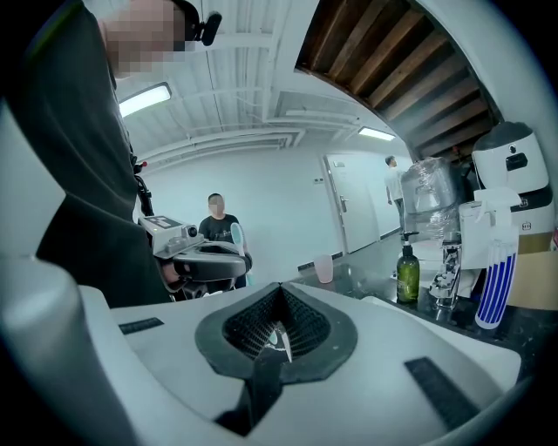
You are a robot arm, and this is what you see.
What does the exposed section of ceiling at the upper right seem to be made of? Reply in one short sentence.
It seems to be made of wooden beams.

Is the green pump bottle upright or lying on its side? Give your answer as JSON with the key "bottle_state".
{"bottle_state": "upright"}

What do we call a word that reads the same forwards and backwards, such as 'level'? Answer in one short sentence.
It is called a palindrome.

Okay, the pink cup at <324, 269> versus the spot at pixel <205, 172>: which one's closer to the camera? Use a full sentence.
From the camera's viewpoint, the closer of the pink cup at <324, 269> and the spot at pixel <205, 172> is the pink cup at <324, 269>.

How far is the spot at pixel <234, 158> from me, looking through this camera? Use a full sentence.
The estimated depth of the spot at pixel <234, 158> from the camera is 6.9 feet.

Judging from the image, how far is the pink cup at <324, 269> from the spot at pixel <234, 158>? Reply in plain English.
Straight-line distance, the pink cup at <324, 269> to the spot at pixel <234, 158>: 7.5 feet.

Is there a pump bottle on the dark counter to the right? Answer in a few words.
Yes, a green one.

Say how far the spot at pixel <205, 172> is from the spot at pixel <374, 225>. Use a full sentence.
The estimated distance from the spot at pixel <374, 225> to the spot at pixel <205, 172> is 11.5 feet.

